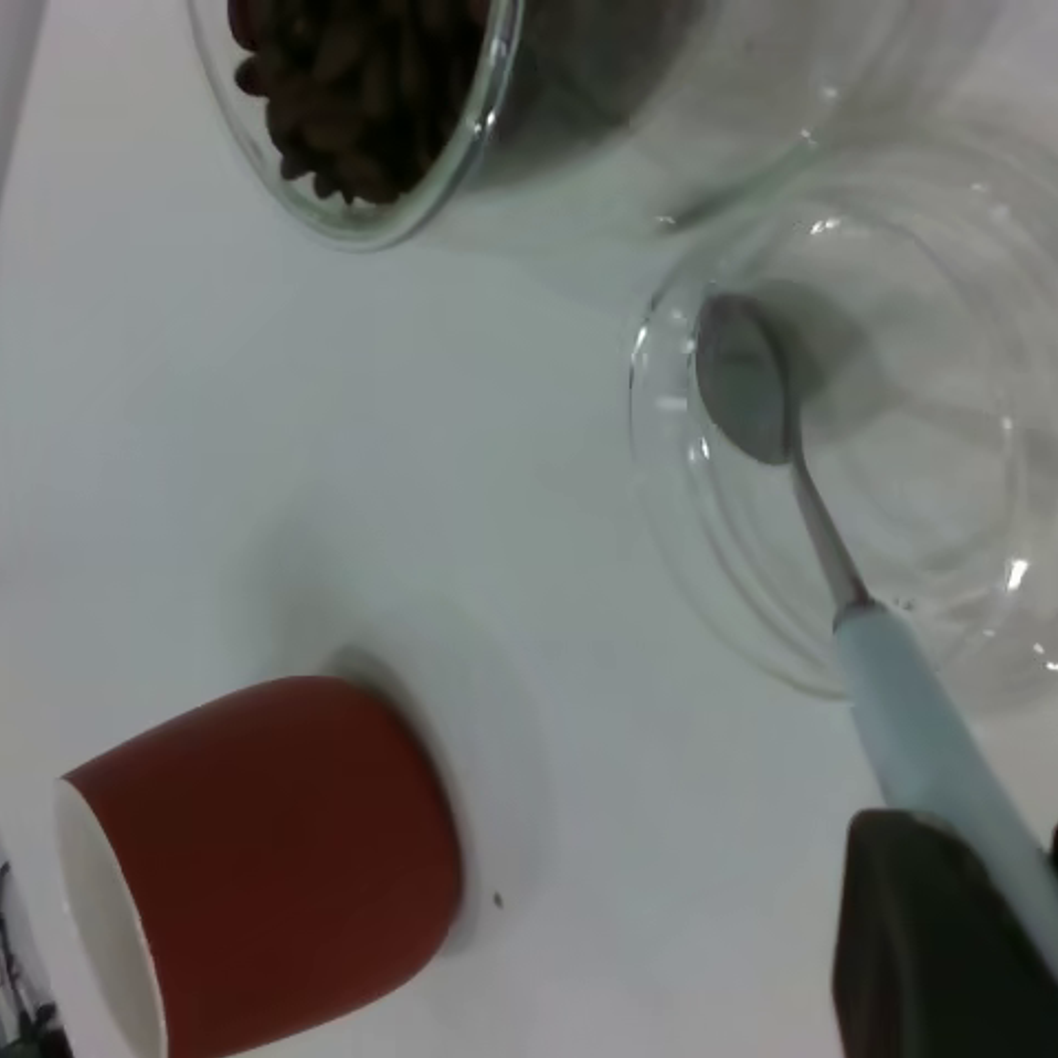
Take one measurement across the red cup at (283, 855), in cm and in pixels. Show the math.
Real size ≈ 11.0 cm
Edge pixels: (82, 936), (443, 792)
Size in pixels = √((443 - 82)² + (936 - 792)²) = 389 px
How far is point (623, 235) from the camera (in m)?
0.245
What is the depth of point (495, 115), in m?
0.148
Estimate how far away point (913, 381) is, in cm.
19.9
